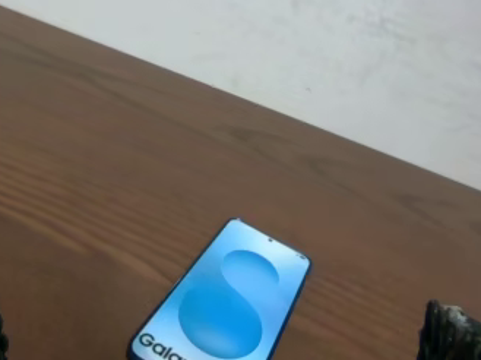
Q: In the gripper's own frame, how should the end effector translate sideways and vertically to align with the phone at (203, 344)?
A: 7 millimetres left; 147 millimetres down
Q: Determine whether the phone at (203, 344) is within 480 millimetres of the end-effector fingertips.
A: Yep
